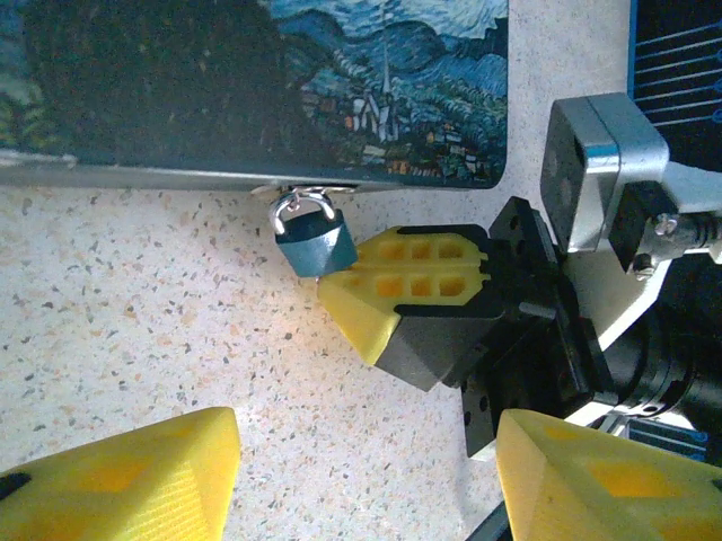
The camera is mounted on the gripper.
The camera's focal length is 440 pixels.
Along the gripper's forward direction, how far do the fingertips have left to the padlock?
The forward distance from the fingertips along the gripper's axis to the padlock is 6.7 cm.
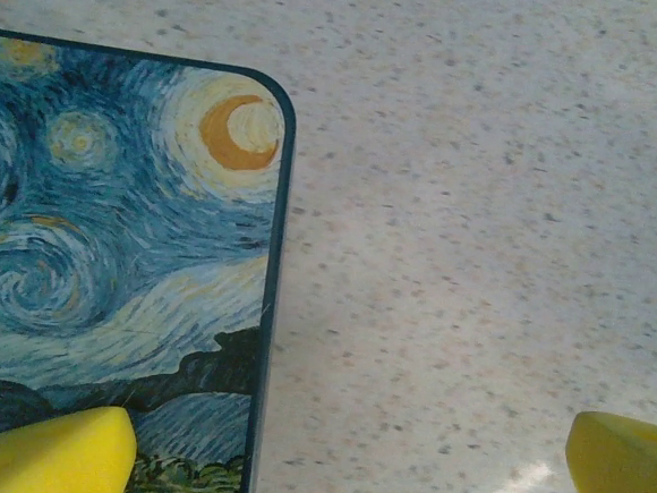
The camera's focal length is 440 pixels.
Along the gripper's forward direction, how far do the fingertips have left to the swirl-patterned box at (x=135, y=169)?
The forward distance from the fingertips along the gripper's axis to the swirl-patterned box is 3.4 cm.
